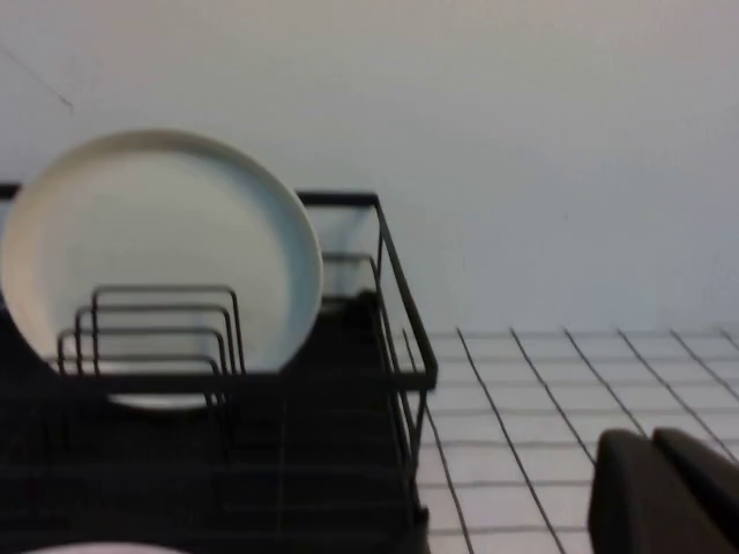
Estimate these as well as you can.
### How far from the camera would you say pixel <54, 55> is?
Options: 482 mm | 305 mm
482 mm

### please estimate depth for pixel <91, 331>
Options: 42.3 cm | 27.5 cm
42.3 cm

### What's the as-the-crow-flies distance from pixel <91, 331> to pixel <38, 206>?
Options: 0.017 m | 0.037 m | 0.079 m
0.079 m

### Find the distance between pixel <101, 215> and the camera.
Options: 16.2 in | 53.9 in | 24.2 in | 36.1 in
16.2 in

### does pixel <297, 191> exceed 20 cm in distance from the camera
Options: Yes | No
Yes

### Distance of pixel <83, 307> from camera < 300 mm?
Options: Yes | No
No

